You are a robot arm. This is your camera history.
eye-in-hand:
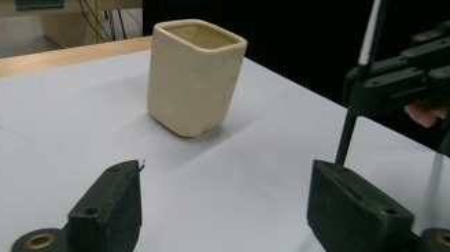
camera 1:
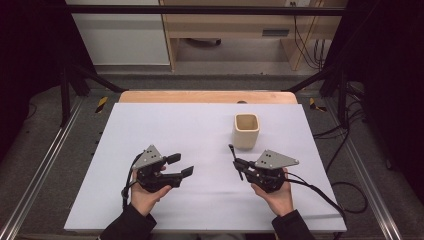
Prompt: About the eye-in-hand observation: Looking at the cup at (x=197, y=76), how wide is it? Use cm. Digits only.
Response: 9.7

